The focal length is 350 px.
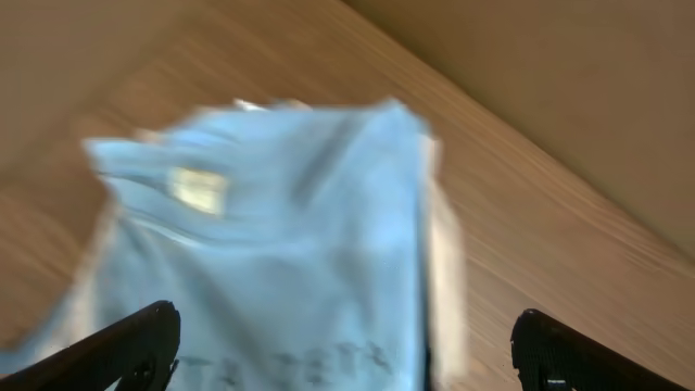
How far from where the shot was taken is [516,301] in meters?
0.37

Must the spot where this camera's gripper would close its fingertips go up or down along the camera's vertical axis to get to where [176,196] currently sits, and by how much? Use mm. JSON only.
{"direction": "up", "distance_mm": 34}

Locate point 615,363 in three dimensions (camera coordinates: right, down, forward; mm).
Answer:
(48, 30, 63)

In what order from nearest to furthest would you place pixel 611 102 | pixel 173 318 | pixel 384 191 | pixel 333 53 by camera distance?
pixel 173 318
pixel 384 191
pixel 611 102
pixel 333 53

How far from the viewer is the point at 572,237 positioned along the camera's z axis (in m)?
0.41

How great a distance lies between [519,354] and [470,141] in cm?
35.0

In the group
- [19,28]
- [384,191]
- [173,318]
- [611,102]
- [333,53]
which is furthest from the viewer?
[333,53]

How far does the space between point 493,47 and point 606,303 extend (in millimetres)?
310

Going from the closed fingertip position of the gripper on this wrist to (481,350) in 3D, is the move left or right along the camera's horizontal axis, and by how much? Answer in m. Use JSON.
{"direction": "right", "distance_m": 0.135}

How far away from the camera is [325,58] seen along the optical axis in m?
0.40

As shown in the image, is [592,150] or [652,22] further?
[592,150]

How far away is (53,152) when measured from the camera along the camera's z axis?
32.1 centimetres

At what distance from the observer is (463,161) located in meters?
0.40

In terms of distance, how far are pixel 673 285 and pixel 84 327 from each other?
23.48 inches

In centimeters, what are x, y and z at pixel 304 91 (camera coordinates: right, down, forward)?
(-4.8, -11.4, 38.5)

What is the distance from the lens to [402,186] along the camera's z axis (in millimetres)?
213

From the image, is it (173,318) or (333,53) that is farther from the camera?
(333,53)

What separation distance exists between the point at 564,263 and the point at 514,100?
19.3 cm

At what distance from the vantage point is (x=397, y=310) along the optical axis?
19.3 cm

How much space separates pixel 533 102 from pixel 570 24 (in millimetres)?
99

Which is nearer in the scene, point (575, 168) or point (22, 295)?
point (22, 295)

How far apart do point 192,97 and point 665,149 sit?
0.47 meters

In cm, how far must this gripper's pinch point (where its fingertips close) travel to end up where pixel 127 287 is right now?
20.9

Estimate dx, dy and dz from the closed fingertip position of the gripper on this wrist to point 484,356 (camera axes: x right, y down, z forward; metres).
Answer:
(0.137, 0.127, 0.256)

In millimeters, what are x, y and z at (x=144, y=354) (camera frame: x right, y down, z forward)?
(-47, 36, 80)

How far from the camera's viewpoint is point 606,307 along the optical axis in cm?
39.2

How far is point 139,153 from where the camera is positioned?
0.22 metres
